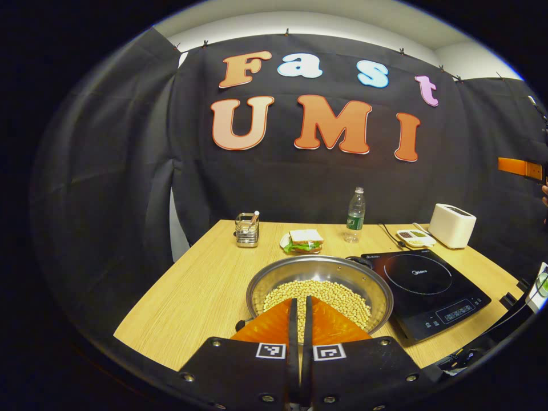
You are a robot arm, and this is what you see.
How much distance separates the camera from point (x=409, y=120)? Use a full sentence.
Along the camera's viewing axis, point (x=409, y=120) is 24.2 inches out.
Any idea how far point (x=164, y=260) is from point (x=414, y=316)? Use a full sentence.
From point (x=164, y=260) to point (x=414, y=316) it is 39.6 inches.
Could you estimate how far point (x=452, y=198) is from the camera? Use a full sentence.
Measured from the camera, point (x=452, y=198) is 27.0 inches away.
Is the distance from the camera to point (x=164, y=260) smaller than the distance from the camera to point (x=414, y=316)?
No.
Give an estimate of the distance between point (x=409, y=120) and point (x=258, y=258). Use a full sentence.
From point (x=409, y=120) to point (x=258, y=258) it is 38.1 inches.
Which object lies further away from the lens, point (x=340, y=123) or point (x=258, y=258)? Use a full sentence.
Between point (x=258, y=258) and point (x=340, y=123), the one that lies farther from the camera is point (x=340, y=123).
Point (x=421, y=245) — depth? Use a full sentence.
The depth at point (x=421, y=245) is 19.4 inches.
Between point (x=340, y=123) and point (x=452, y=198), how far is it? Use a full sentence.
The real-world distance between point (x=452, y=198) and point (x=340, y=123) is approximately 33.1 inches.
